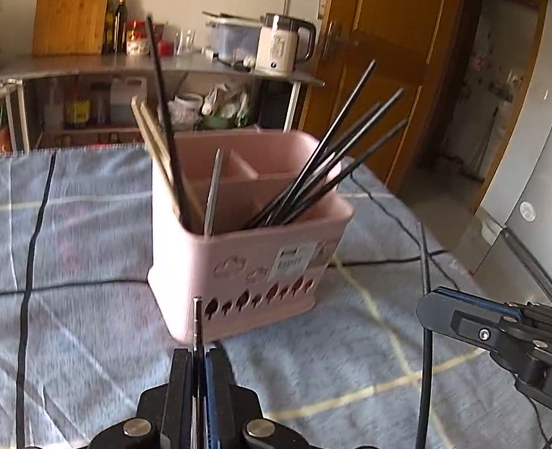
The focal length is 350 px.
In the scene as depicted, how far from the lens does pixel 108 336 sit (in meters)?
0.25

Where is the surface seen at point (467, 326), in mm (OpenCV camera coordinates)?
(90, 42, 138)

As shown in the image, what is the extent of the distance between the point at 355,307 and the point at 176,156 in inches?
9.48

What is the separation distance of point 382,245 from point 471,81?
3441mm

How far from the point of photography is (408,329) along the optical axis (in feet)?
1.12

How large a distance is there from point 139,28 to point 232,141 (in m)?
1.33

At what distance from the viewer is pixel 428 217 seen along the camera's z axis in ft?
7.58

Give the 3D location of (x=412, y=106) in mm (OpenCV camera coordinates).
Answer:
(749, -634, 1704)

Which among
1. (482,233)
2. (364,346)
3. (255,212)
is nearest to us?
(255,212)

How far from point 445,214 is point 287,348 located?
100.90 inches

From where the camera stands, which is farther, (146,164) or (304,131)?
(304,131)

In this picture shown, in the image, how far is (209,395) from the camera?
8.7cm

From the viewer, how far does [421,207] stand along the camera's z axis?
2426 millimetres

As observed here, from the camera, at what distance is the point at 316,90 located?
1.45 meters

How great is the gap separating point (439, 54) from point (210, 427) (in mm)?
1992

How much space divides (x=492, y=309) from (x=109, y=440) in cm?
16.0

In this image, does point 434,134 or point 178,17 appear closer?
point 178,17

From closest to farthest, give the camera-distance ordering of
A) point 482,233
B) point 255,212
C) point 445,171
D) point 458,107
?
point 255,212
point 482,233
point 458,107
point 445,171

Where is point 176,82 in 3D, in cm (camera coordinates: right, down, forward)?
(-43.6, -67.9, 151.2)

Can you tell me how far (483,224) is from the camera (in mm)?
2411

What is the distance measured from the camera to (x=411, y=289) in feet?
1.31

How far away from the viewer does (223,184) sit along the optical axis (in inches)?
9.86

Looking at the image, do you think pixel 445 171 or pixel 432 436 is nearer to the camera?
pixel 432 436
